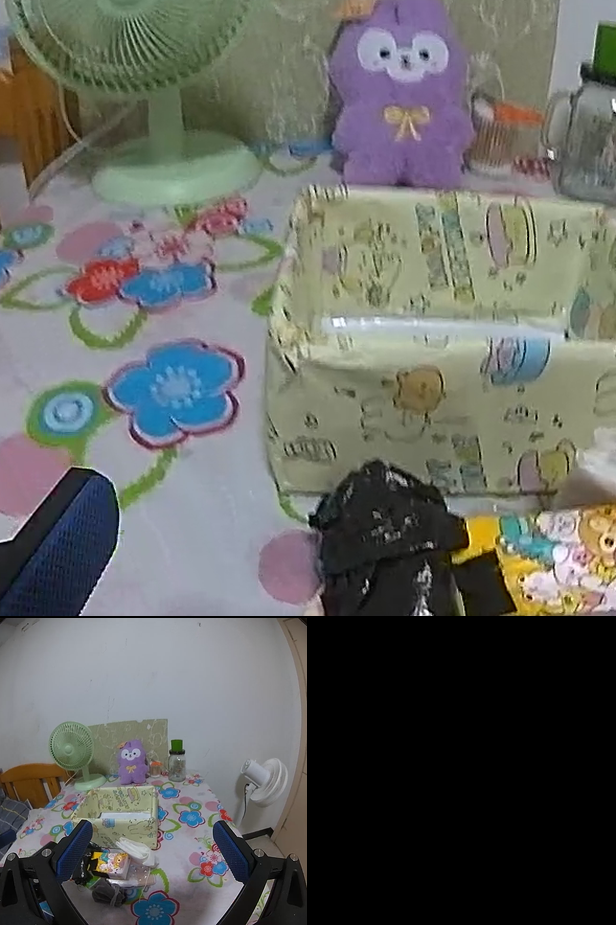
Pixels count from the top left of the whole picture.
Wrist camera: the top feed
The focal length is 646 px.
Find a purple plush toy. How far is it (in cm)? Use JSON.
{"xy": [402, 93], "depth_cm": 59.6}
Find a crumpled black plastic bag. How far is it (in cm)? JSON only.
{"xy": [391, 589], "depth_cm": 20.0}
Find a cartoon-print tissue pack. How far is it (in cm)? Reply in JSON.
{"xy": [569, 570], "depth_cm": 21.2}
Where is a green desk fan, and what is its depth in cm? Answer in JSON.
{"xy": [139, 29], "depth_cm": 44.7}
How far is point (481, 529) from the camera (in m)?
0.229
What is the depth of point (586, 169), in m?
0.629
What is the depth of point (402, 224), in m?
0.386
